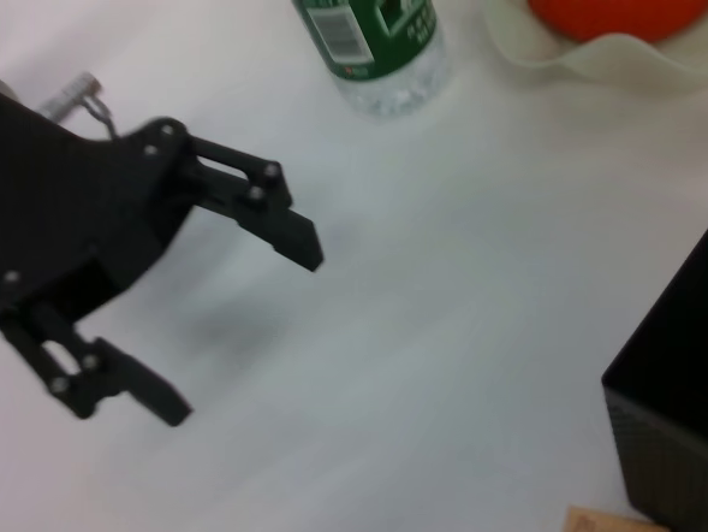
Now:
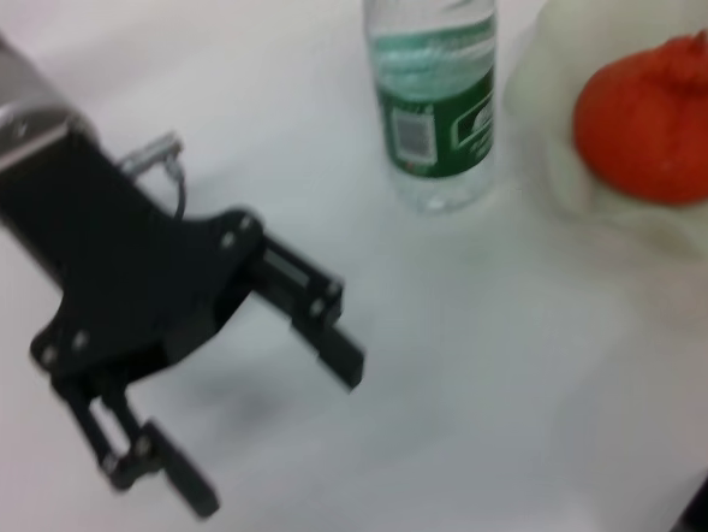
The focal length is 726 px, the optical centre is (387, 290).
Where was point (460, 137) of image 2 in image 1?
[389, 22]
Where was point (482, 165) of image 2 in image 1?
[433, 53]
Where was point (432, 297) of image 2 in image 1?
[403, 206]
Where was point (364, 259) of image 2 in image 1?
[329, 184]
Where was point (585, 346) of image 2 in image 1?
[572, 217]
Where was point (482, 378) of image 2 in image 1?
[466, 276]
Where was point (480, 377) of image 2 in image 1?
[463, 276]
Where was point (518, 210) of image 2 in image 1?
[482, 92]
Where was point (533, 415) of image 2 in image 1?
[524, 303]
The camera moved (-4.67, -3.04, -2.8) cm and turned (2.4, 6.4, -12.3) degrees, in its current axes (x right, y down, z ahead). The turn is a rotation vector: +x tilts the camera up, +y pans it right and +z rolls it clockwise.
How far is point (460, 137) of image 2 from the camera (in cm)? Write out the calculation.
Match in image 1: (389, 22)
Lens distortion: small
Corrected for the turn = (389, 22) rotated by (-2.4, -6.4, 12.3) degrees = (362, 53)
Parallax in x = 362 − 460 = -98 px
Pixels from centre = 362 − 387 = -25 px
Depth = (focal length × move right − pixels from centre × move ahead) / parallax = (726 × (-4.67) − (-25) × (-2.8)) / (-98) = (-3390.42 − 70) / (-98) = -3460.42 / (-98) = 35.3 cm
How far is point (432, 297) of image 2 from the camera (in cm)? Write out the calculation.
Match in image 1: (403, 206)
Lens distortion: small
Corrected for the turn = (403, 206) rotated by (-2.4, -6.4, 12.3) degrees = (337, 233)
Parallax in x = 337 − 432 = -95 px
Pixels from centre = 337 − 387 = -50 px
Depth = (focal length × move right − pixels from centre × move ahead) / parallax = (726 × (-4.67) − (-50) × (-2.8)) / (-95) = (-3390.42 − 140) / (-95) = -3530.42 / (-95) = 37.2 cm
